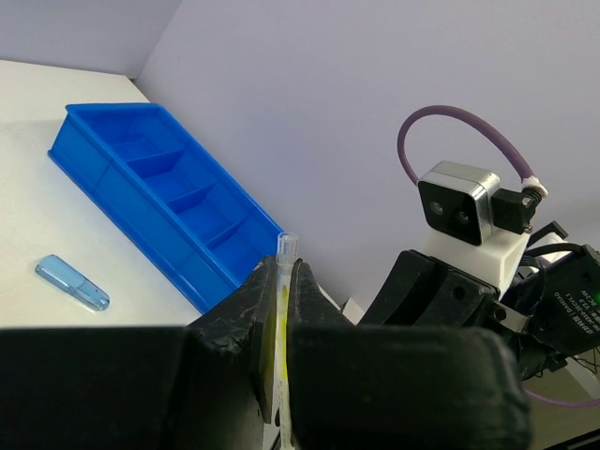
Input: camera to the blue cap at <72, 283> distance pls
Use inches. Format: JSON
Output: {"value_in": 15.9}
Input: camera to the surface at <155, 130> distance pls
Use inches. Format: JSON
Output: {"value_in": 25.9}
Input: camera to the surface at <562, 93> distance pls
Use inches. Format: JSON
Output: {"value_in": 23.6}
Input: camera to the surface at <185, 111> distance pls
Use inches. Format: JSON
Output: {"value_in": 32.8}
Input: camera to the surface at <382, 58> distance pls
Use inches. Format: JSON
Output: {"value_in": 26.5}
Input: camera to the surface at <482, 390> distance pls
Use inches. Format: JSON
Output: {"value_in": 1.2}
